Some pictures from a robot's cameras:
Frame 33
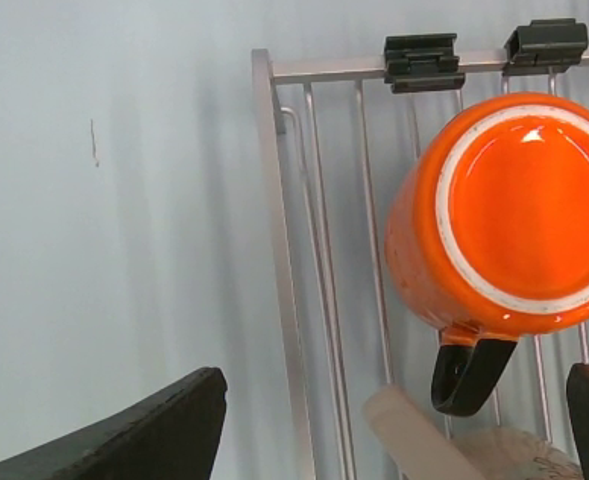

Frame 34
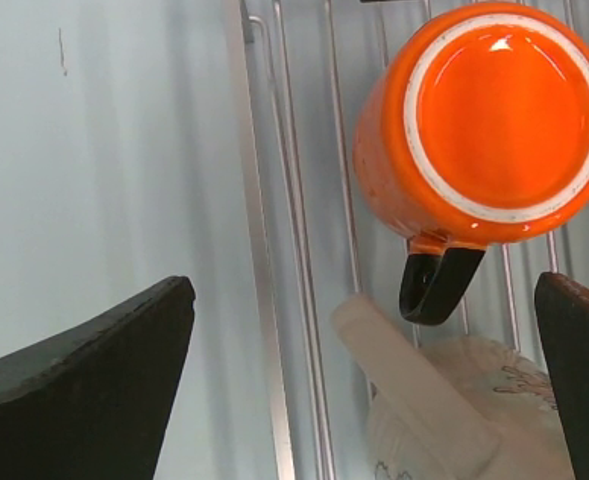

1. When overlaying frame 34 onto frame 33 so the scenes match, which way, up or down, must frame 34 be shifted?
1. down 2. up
1
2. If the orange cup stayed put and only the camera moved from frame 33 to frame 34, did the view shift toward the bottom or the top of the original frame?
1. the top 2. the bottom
2
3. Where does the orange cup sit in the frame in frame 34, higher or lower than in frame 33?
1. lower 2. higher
2
